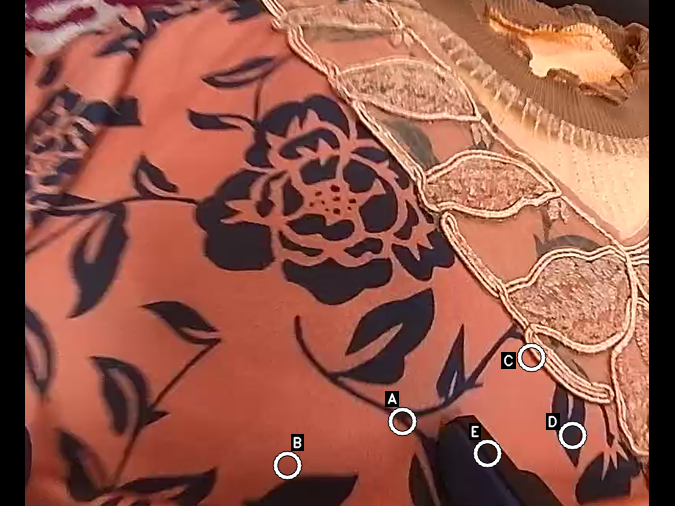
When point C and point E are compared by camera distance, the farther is point C.
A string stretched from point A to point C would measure 39 mm.
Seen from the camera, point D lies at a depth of 108 mm.
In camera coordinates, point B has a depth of 100 mm.
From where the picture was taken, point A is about 108 mm away.
